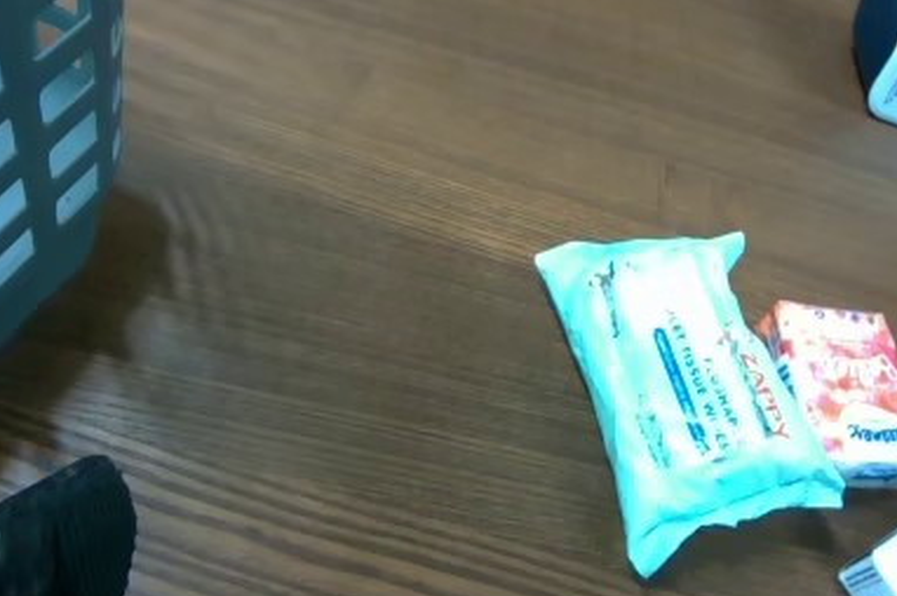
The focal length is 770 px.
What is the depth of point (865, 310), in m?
0.381
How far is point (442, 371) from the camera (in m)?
0.293
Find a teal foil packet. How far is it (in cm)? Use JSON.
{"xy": [710, 444], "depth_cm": 26.0}
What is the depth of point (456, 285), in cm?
32.1
